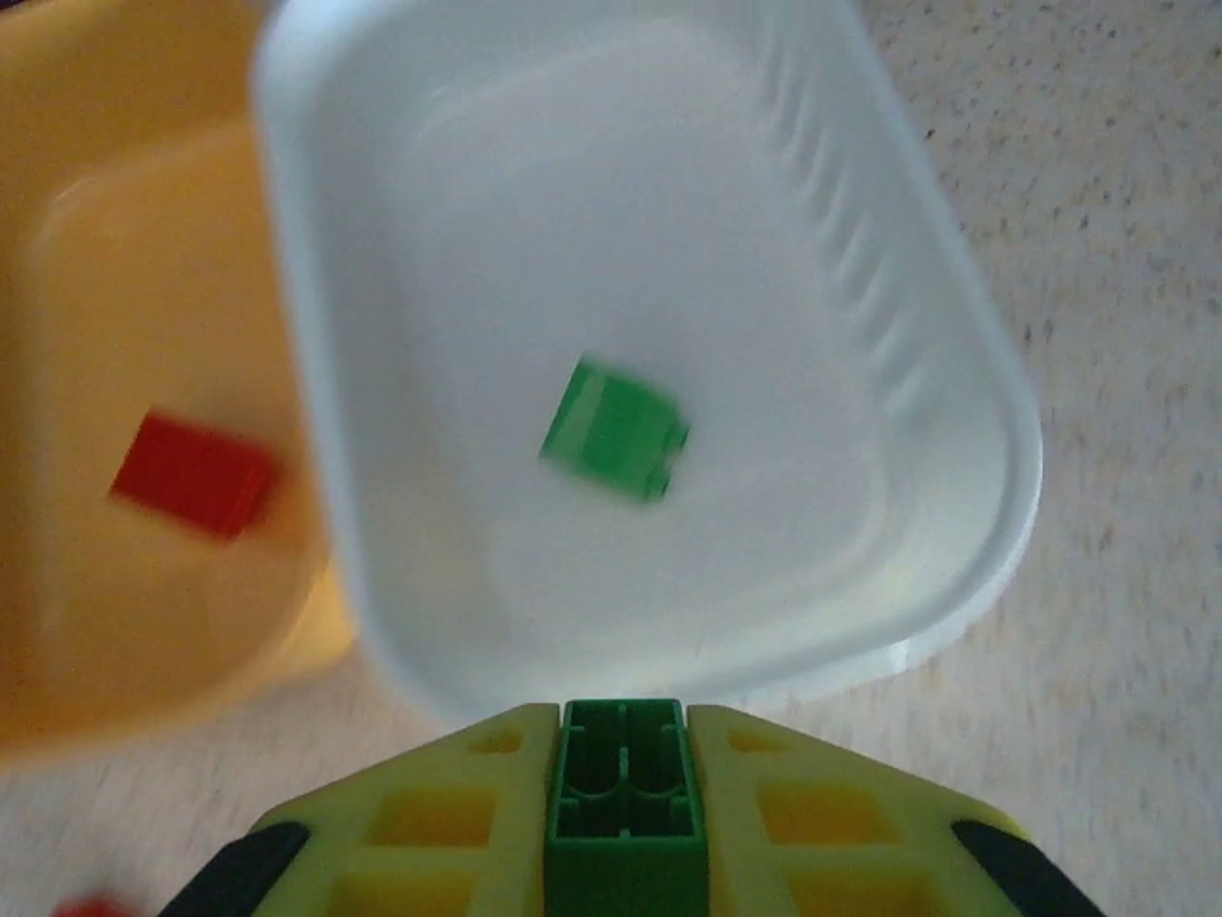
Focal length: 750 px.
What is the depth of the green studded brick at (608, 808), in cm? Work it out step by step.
Real size: about 1.4 cm
Edge pixels: (548, 808), (701, 808)
Size in the image = 701 - 548 = 153 px
Distance = focal length * real size / size in the image = 750 * 1.4 / 153 = 6.9 cm
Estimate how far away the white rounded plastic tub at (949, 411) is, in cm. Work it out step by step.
Real size: about 16.8 cm
Edge pixels: (301, 370), (991, 304)
Size in the image = sqrt((991 - 301)^2 + (370 - 304)^2) = 693 px
Distance = focal length * real size / size in the image = 750 * 16.8 / 693 = 18.2 cm
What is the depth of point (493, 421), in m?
0.250
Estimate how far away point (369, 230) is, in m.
0.243
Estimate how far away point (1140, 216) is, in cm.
22.9
